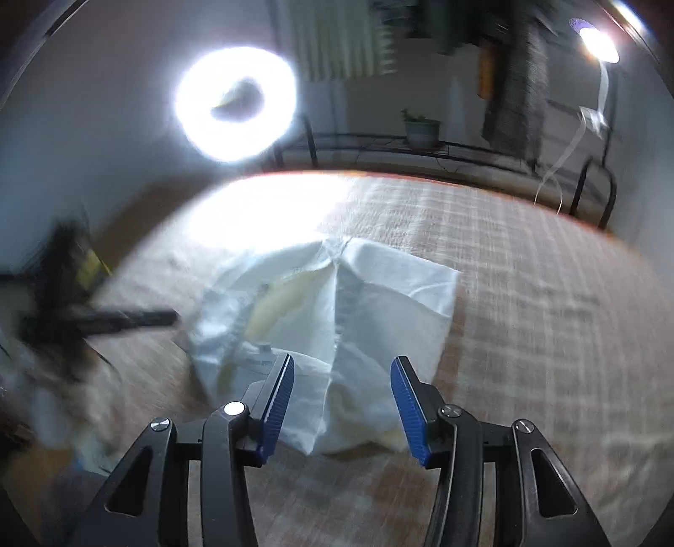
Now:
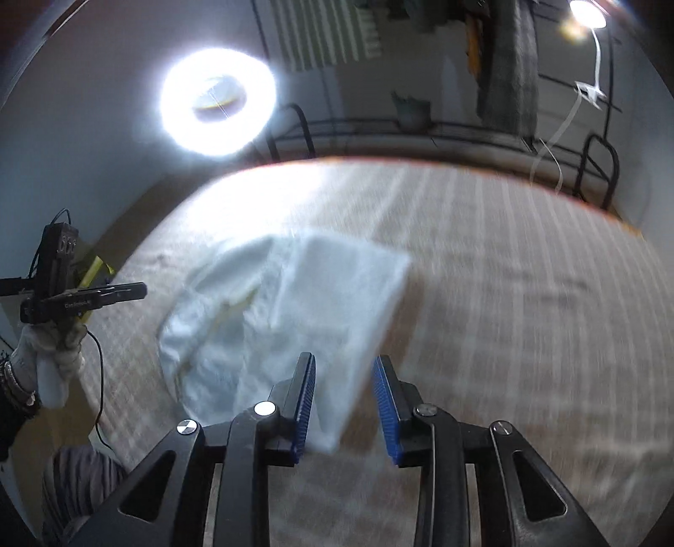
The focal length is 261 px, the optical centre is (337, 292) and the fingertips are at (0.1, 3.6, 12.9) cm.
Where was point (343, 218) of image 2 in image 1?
[377, 231]
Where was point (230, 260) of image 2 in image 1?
[268, 262]
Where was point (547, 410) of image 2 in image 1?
[577, 410]
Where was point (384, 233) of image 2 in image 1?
[421, 249]
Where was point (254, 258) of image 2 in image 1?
[293, 261]
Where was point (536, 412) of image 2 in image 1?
[569, 412]
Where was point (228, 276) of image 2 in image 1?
[265, 276]
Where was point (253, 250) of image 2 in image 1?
[293, 254]
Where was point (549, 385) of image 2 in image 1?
[576, 388]
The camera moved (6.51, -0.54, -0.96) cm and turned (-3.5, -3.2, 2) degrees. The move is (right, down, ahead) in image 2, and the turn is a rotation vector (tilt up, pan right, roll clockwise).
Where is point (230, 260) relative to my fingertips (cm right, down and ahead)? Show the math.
Match in image 1: (268, 262)
Lens distortion: too large to triangulate
Depth by eye ≈ 27.9 cm
Right of the camera ≈ -12.3 cm
Down from the camera ≈ -3.6 cm
Offset = (right, down, depth) - fingertips = (-12.3, -3.6, 27.9) - (0.1, 3.6, 12.9) = (-12.4, -7.2, 15.0) cm
Between the fingers? no
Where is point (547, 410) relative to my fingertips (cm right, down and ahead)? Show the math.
Match in image 1: (577, 410)
Lens distortion: too large to triangulate
Depth by eye ≈ 15.1 cm
Right of the camera ≈ 18.0 cm
Down from the camera ≈ 10.2 cm
Offset = (right, down, depth) - fingertips = (18.0, 10.2, 15.1) - (0.1, 3.6, 12.9) = (17.9, 6.6, 2.2) cm
Between the fingers? no
